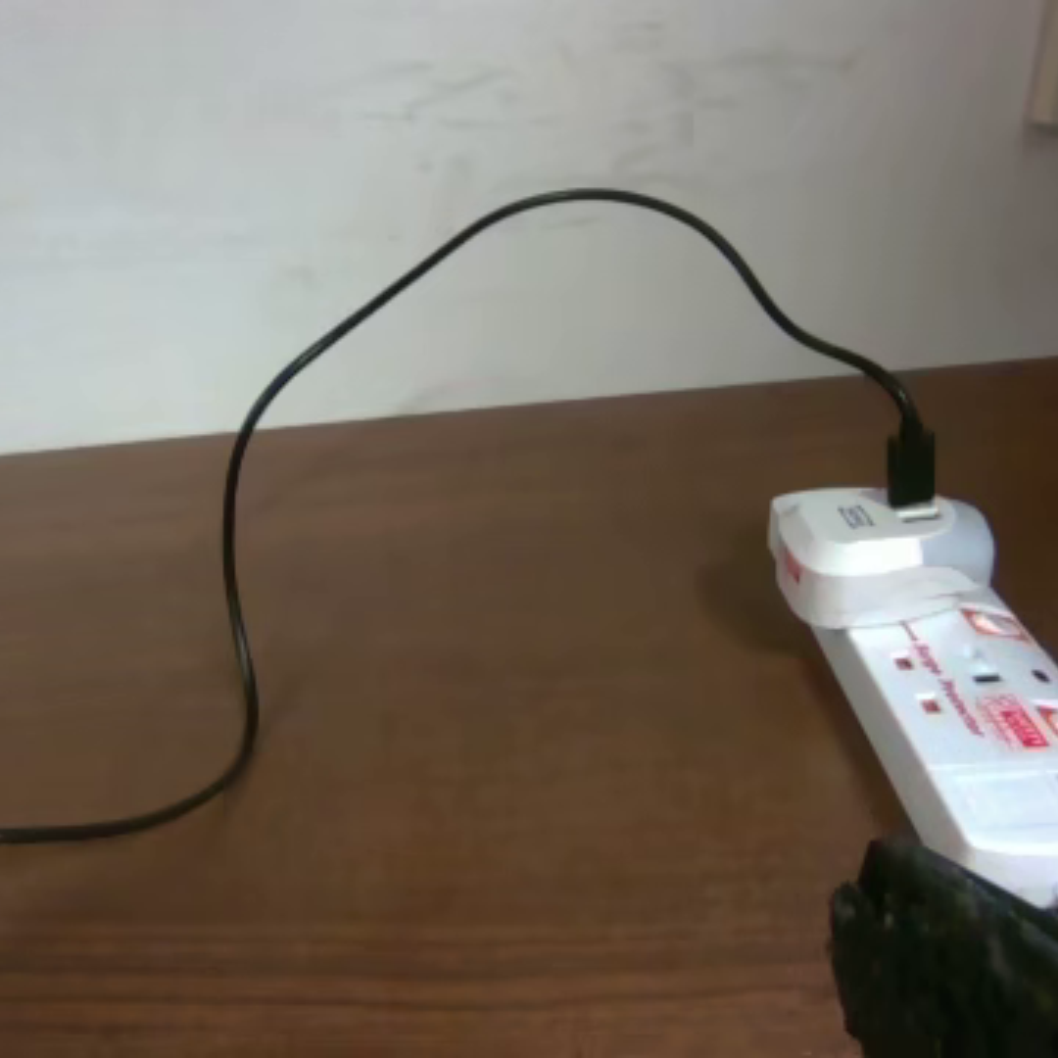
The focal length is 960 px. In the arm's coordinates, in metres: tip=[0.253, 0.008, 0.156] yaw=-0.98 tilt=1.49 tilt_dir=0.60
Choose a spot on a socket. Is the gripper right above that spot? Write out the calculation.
Socket: at (968, 692)
Spot straight below the gripper: below the image
Error right in the image ≈ 0.169 m
Error up in the image ≈ 0.183 m
Image right, in the arm's axes = (cos(yaw), sin(yaw)) = (cos(-0.98), sin(-0.98)) = (0.557, -0.830)
Image up, in the arm's axes = (-sin(yaw), cos(yaw)) = (0.830, 0.557)
Move = error right × image right + error up × image up = 0.169 × (0.557, -0.830) + 0.183 × (0.830, 0.557) = (0.246, -0.038) m
Target = tip + move = (0.253, 0.008) + (0.246, -0.038) = (0.499, -0.030) m
Distance to move = √(0.246² + (-0.038)²) = 0.249 m
Lined up (within 0.02 m)? 0.249 ≥ 0.02, so no
